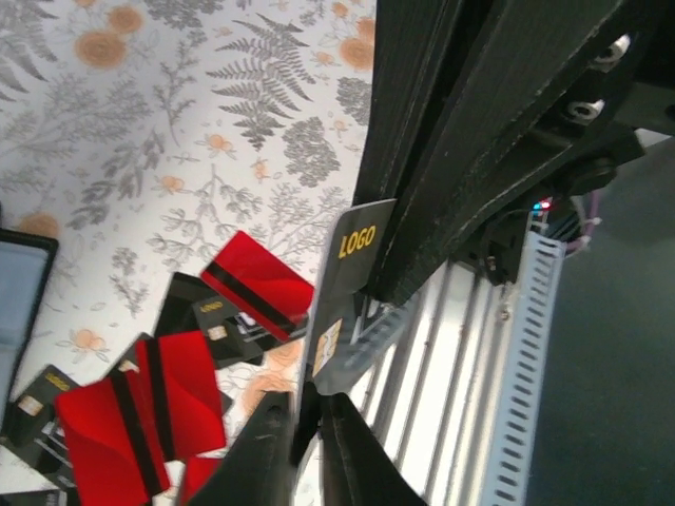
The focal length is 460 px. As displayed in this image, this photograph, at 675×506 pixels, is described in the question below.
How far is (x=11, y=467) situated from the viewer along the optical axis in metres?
0.269

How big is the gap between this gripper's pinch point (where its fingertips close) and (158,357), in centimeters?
26.0

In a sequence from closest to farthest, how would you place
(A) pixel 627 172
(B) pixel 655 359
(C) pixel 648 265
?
(B) pixel 655 359 → (C) pixel 648 265 → (A) pixel 627 172

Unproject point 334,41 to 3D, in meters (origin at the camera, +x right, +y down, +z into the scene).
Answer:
(-0.004, -0.221, 0.476)

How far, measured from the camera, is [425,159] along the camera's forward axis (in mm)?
89

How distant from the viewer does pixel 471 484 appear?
373 millimetres

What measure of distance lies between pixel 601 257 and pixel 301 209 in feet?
1.077

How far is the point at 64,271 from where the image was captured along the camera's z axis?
1.035ft

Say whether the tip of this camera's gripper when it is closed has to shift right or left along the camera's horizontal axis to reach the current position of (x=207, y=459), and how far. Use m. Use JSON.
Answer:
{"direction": "left", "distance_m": 0.085}

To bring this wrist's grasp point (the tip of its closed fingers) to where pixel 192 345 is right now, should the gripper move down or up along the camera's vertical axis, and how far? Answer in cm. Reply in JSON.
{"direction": "down", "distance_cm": 3.4}

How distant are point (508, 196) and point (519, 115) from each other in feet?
0.119

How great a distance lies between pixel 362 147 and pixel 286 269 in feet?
0.491

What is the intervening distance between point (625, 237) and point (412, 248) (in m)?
0.526

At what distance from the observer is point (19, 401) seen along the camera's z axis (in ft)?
0.924

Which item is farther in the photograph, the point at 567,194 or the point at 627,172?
the point at 627,172

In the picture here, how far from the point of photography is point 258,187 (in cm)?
39.3

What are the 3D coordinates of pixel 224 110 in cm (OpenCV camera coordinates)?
(-10.3, -12.9, 40.4)

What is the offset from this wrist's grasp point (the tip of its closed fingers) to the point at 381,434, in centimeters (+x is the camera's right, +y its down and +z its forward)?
(4.0, 10.8, 26.7)

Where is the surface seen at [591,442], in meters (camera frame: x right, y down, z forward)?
(0.225, 0.169, 0.424)

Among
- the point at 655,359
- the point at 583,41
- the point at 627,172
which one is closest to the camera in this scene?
the point at 583,41

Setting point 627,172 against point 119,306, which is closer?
point 119,306

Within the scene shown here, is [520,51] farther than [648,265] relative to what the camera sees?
No

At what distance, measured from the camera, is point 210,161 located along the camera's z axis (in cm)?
38.3

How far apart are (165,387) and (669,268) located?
1.763 ft

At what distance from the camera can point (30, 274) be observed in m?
0.296

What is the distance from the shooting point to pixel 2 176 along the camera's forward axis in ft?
1.048

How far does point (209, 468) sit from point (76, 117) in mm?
292
